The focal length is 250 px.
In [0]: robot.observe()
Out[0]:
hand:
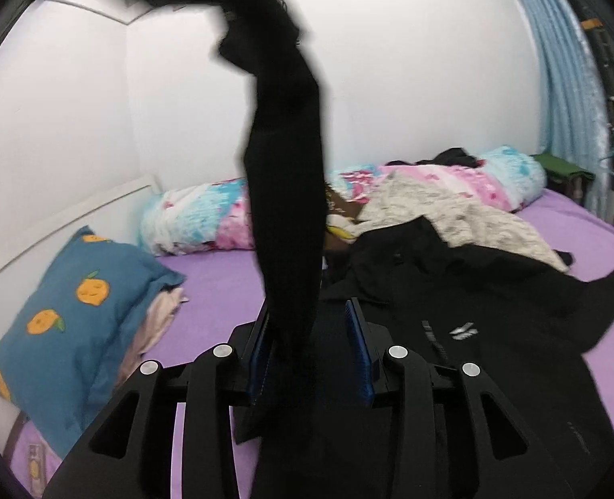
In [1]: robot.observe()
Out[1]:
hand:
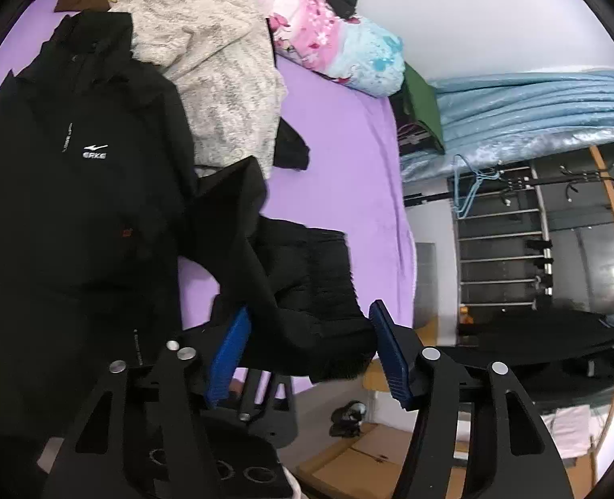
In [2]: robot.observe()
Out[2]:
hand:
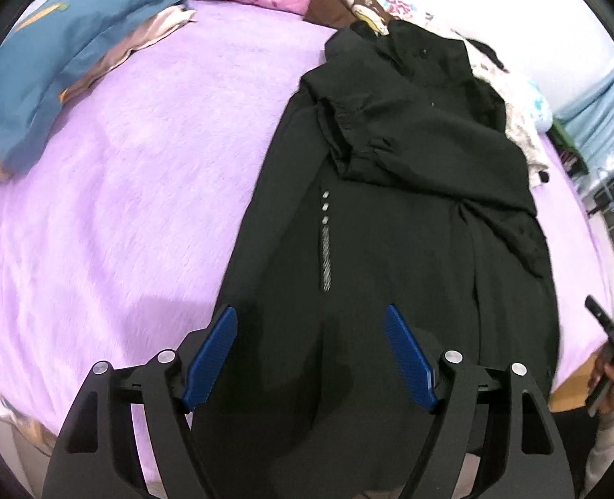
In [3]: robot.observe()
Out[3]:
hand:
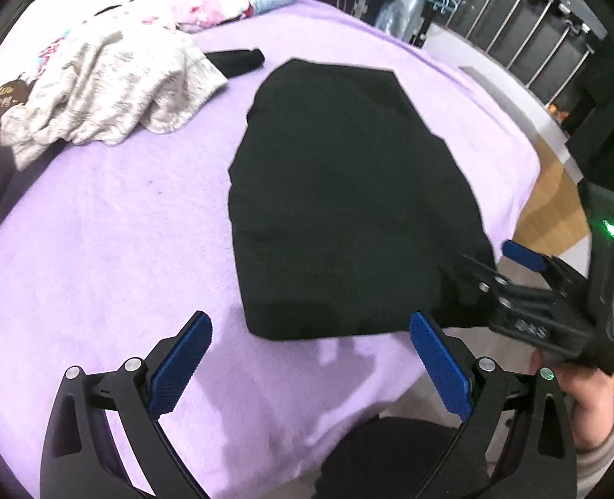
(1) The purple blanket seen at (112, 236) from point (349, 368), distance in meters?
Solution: 0.323 m
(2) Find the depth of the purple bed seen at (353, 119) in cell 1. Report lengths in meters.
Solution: 0.822 m
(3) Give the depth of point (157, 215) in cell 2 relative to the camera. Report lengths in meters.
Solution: 0.193 m
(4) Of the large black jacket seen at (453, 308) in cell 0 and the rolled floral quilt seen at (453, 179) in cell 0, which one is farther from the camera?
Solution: The rolled floral quilt
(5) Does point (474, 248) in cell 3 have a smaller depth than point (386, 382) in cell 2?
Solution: No
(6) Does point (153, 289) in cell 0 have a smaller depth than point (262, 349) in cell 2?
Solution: No
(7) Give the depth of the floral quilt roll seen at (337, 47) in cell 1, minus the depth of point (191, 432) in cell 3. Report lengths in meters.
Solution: 0.479 m
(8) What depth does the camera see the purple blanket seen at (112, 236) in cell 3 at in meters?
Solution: 0.243 m
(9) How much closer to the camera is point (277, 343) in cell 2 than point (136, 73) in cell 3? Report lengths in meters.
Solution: 0.062 m
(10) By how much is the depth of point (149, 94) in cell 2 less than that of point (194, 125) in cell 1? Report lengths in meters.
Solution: 0.113 m
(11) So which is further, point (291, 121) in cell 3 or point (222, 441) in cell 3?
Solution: Point (291, 121) in cell 3
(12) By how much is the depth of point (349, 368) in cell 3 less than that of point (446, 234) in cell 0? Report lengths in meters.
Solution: 0.246 m
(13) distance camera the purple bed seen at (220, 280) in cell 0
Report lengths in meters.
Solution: 0.725 m
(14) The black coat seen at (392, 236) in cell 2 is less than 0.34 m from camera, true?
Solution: Yes
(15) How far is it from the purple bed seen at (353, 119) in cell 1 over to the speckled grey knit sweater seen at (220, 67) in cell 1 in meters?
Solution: 0.597 m
